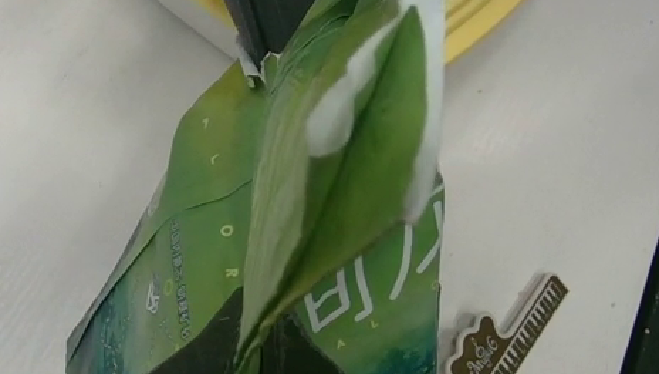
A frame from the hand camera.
I'd like to know which is nearer the camera: the spot at [216, 50] or the spot at [7, 194].
Answer:
the spot at [7, 194]
What's the camera depth reading for the spot at [100, 73], in mm?
Answer:
377 mm
how far away is the spot at [216, 50] from the spot at [536, 313]
Answer in mm.
Answer:
257 mm
Please tell me the depth of the spot at [146, 41] as seen from the camera. Answer in mm.
Answer:
392 mm
At what distance from the camera does the spot at [115, 0] appear, in mm?
Answer:
398 mm
How far from the camera would you say the spot at [465, 232] is, in mm?
Answer:
390 mm
the depth at the spot at [536, 313], in mm?
Answer:
375 mm
